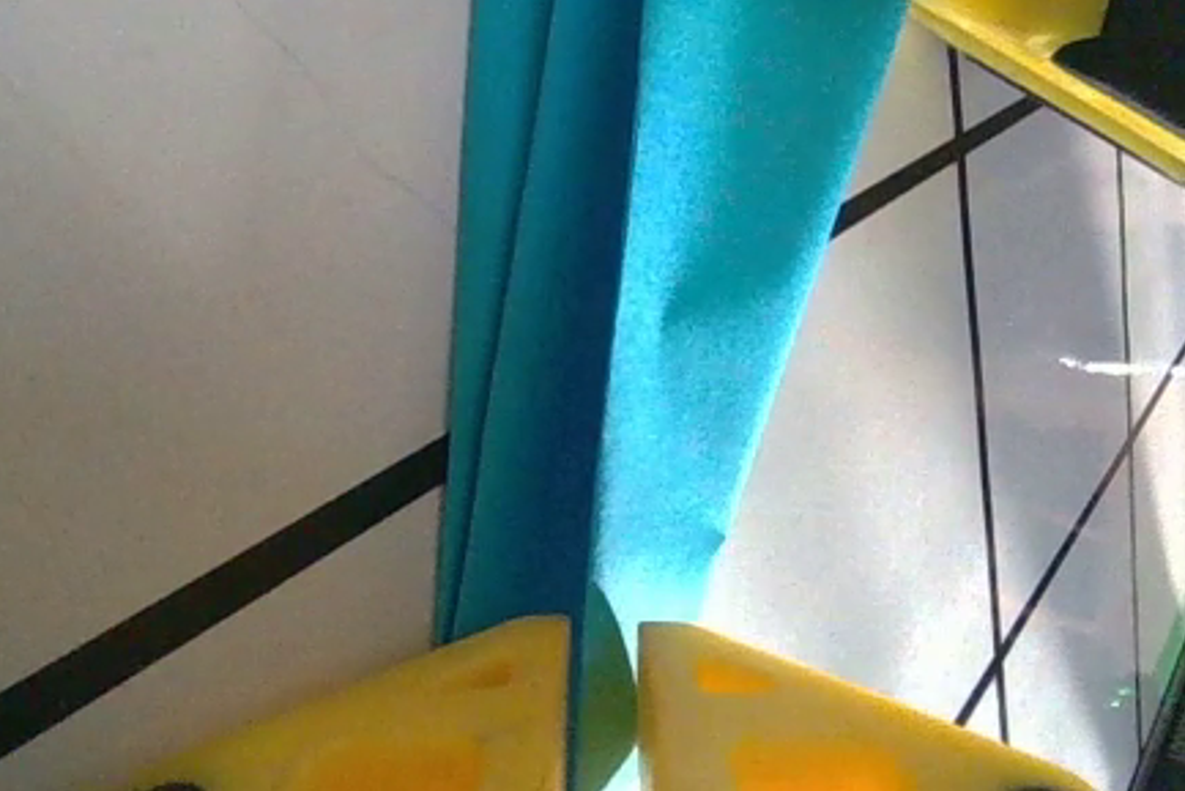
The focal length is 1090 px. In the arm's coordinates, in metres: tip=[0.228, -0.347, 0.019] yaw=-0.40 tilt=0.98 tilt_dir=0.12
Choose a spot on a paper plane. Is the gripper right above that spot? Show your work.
Paper plane: at (644, 162)
Going straight down, the gripper lands at: (504, 642)
Offset right in the image ≈ 0.010 m
Offset up in the image ≈ 0.044 m
Image right, in the arm's axes = (cos(yaw), sin(yaw)) = (cos(-0.40), sin(-0.40)) = (0.921, -0.389)
Image up, in the arm's axes = (-sin(yaw), cos(yaw)) = (0.389, 0.921)
Move = offset right · image right + offset up · image up = 0.010 · (0.921, -0.389) + 0.044 · (0.389, 0.921) = (0.026, 0.037) m
Goal = tip + move = (0.228, -0.347) + (0.026, 0.037) = (0.254, -0.310) m
Distance to move = √(0.026² + 0.037²) = 0.045 m
Lined up (within 0.02 m)? 0.045 ≥ 0.02, so no
